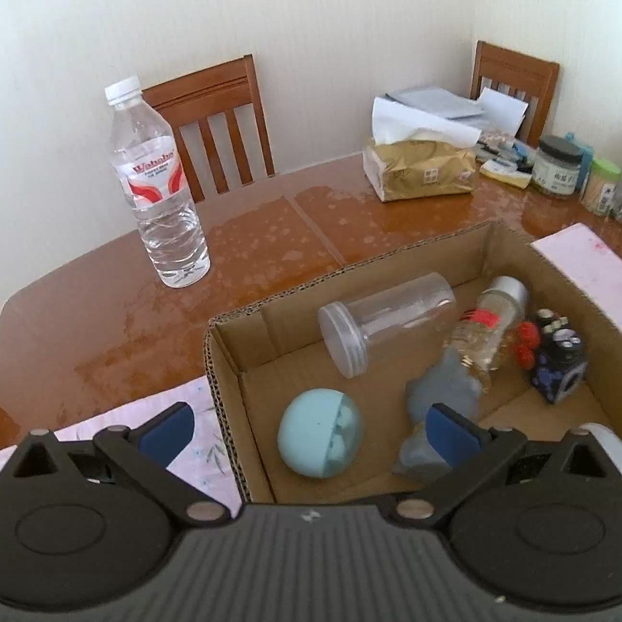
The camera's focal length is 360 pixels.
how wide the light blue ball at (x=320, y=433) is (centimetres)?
5.0 centimetres
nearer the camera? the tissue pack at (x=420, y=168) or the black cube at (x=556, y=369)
The black cube
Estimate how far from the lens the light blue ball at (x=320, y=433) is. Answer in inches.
8.0 inches
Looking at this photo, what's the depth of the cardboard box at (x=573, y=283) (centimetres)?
20.5 centimetres
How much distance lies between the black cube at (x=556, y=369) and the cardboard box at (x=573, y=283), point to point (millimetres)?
69 millimetres
